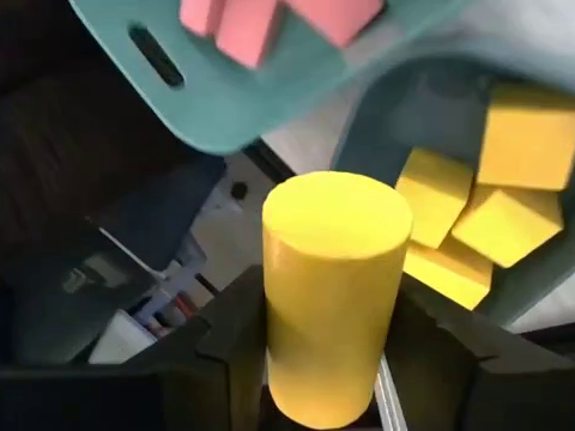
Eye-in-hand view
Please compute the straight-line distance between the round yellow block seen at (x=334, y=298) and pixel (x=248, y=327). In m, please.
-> 0.017 m
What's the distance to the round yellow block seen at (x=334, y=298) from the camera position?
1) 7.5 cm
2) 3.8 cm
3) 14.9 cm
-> 1) 7.5 cm
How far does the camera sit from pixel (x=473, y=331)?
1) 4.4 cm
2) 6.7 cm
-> 2) 6.7 cm
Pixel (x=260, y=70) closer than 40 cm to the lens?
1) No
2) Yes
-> 2) Yes
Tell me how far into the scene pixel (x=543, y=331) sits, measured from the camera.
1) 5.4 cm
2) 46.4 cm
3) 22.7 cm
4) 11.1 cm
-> 3) 22.7 cm
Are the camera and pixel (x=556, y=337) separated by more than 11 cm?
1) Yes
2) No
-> 1) Yes
